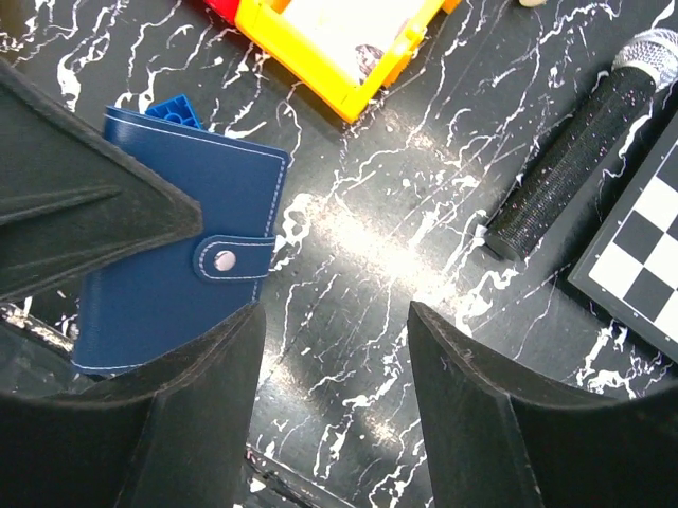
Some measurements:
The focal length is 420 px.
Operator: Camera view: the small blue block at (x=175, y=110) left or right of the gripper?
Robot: left
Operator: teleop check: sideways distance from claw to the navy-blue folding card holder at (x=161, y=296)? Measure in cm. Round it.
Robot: 7 cm to the left
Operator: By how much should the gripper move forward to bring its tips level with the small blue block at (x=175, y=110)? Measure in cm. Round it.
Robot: 20 cm
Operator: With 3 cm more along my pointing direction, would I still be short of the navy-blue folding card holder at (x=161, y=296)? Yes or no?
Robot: no
